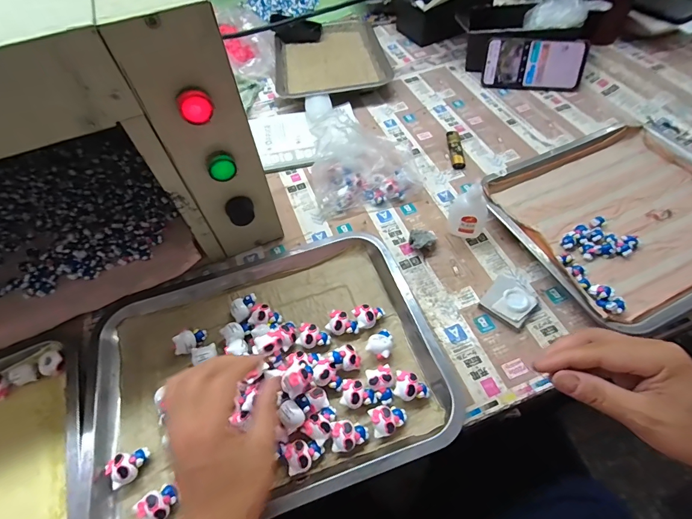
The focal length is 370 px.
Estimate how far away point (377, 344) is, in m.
0.385
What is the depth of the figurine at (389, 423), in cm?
34.5
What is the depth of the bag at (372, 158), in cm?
51.8
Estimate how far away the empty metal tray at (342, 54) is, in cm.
75.3
